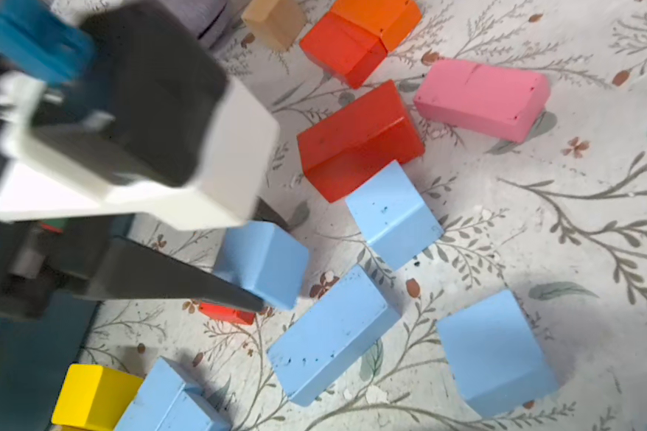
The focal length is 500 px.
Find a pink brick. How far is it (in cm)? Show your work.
Position in the image: (483, 98)
Endpoints: (424, 80), (541, 111)
Apparent span = √((541 − 424)² + (111 − 80)²) = 121 px
Actual span ≈ 6.1 cm
Distance = focal length × actual span / apparent span = 500 × 6.1 / 121 = 25.2 cm
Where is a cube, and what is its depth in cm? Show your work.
Position in the image: (502, 374)
Endpoints: (453, 376), (534, 338)
Apparent span = √((534 − 453)² + (376 − 338)²) = 89 px
Actual span ≈ 3.0 cm
Distance = focal length × actual span / apparent span = 500 × 3.0 / 89 = 16.9 cm
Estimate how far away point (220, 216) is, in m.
0.133
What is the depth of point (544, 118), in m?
0.235
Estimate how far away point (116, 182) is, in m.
0.133
